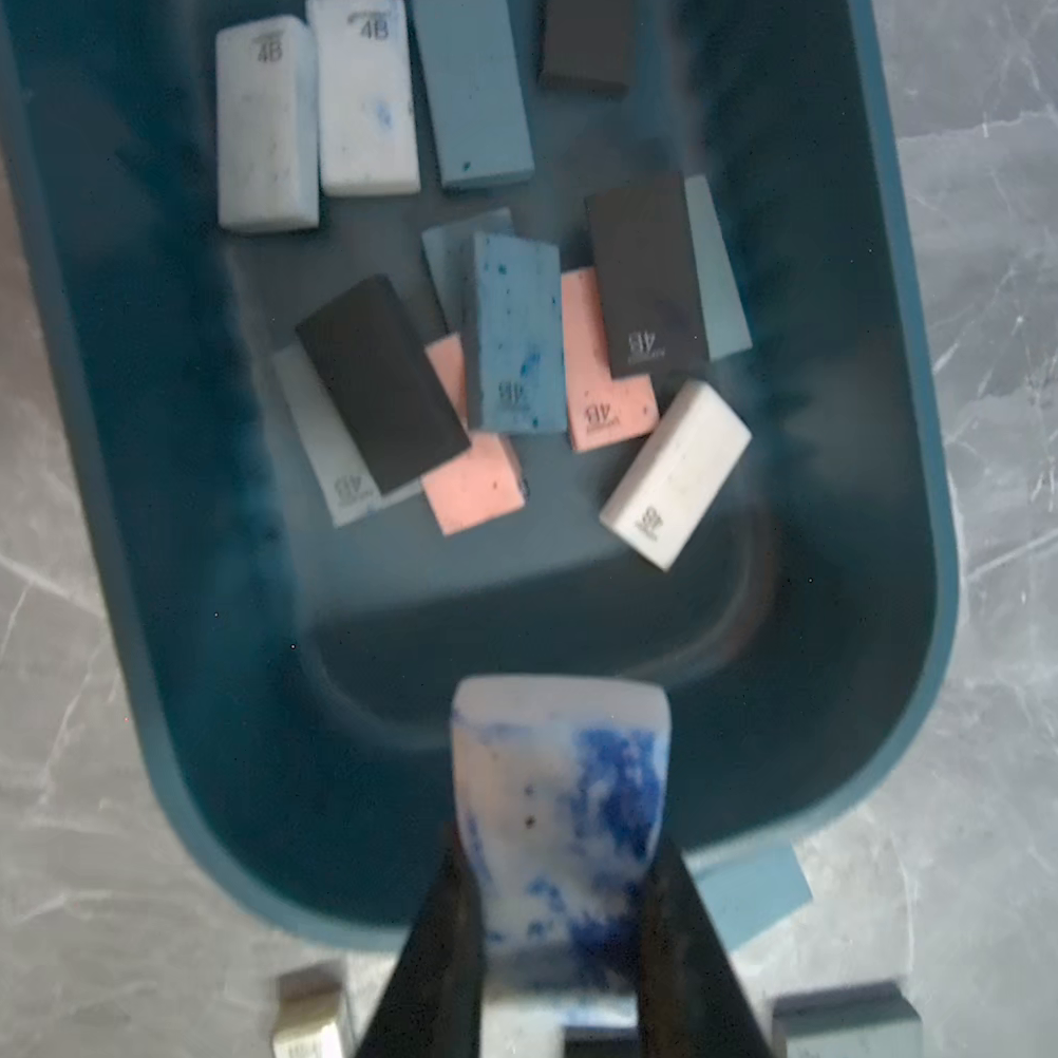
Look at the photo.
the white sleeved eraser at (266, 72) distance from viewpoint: 7 inches
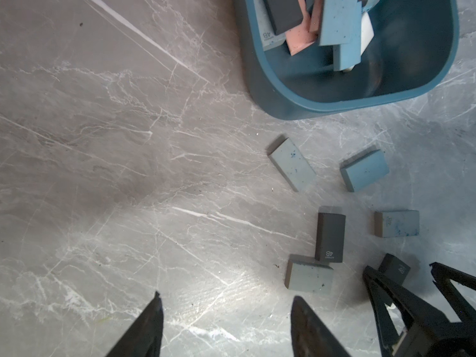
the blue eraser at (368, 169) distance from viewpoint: 8 inches
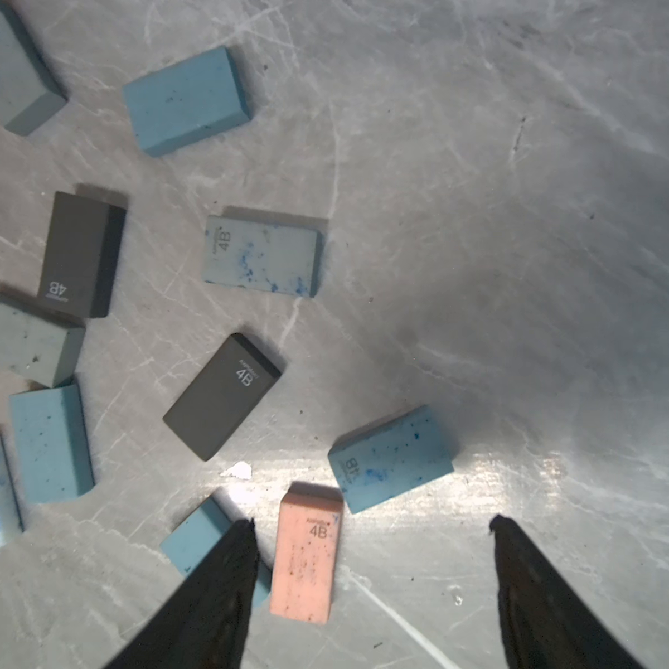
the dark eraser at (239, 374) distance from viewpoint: 6 inches
